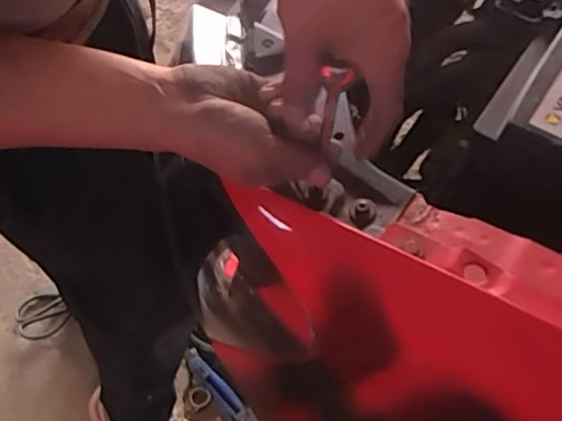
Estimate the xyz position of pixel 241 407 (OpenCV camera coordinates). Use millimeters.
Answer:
(-79, 376, 1115)

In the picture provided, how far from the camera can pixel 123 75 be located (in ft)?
1.202

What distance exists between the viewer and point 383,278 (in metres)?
0.382

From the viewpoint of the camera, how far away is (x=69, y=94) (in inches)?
14.13

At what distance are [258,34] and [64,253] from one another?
0.287 m

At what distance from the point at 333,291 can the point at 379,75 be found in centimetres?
14.7

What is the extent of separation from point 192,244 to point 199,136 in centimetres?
26.0

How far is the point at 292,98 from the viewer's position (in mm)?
355

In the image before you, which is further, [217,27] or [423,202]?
[217,27]

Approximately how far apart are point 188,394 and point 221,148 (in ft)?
2.797

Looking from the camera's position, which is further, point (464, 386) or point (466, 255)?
point (466, 255)

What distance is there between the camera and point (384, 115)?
14.30 inches

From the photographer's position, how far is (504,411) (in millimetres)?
347

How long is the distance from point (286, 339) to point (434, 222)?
145 mm

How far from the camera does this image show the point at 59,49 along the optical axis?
35.6 cm

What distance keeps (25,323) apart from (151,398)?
0.444 meters

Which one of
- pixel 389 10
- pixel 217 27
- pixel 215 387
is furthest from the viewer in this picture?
pixel 215 387

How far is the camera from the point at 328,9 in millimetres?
320

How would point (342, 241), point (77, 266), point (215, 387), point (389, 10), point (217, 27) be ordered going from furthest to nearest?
point (215, 387) → point (217, 27) → point (77, 266) → point (342, 241) → point (389, 10)

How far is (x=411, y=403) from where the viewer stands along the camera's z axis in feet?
1.259

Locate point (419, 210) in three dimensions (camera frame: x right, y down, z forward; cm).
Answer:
(10.3, 0.0, 45.5)

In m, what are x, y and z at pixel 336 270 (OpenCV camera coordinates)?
(0.036, 0.040, 0.397)

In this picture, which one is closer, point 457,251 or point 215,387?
point 457,251
